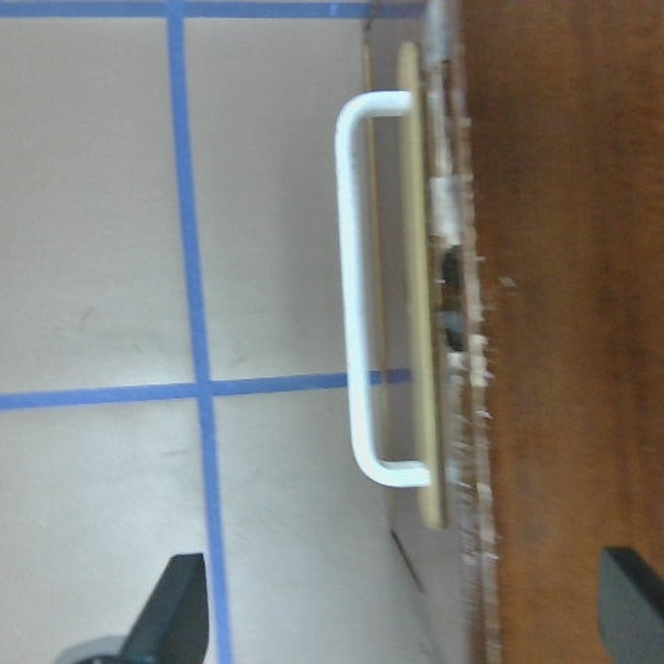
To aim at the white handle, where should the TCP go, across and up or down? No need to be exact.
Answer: Left 0 in, then up 6 in.
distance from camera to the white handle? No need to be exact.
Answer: About 11 in.
